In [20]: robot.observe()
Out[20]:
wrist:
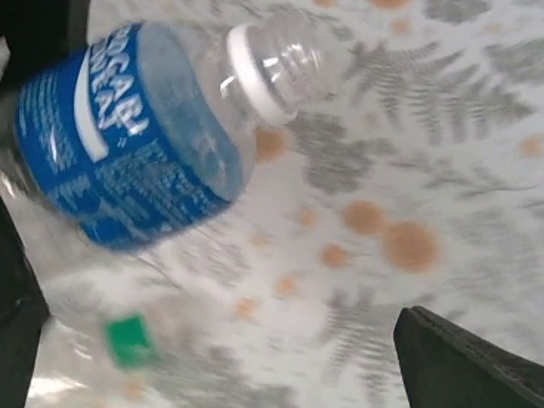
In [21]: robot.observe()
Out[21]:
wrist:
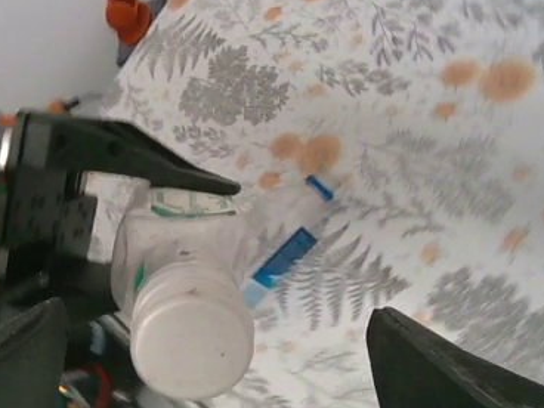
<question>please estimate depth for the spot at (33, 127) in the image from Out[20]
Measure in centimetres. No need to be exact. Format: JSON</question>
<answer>{"result_cm": 17}</answer>
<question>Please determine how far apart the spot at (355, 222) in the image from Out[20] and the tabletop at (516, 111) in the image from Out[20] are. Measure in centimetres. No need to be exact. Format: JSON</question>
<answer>{"result_cm": 17}</answer>
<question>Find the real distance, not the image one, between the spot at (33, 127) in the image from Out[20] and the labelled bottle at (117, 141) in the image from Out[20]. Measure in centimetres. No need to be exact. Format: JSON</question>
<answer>{"result_cm": 3}</answer>
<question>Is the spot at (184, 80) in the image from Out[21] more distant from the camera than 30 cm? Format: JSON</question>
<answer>{"result": true}</answer>
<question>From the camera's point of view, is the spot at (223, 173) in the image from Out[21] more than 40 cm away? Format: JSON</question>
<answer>{"result": true}</answer>
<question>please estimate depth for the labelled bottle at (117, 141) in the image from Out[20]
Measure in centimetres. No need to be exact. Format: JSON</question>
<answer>{"result_cm": 16}</answer>
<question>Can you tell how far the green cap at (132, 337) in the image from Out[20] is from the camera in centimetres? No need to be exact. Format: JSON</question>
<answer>{"result_cm": 37}</answer>
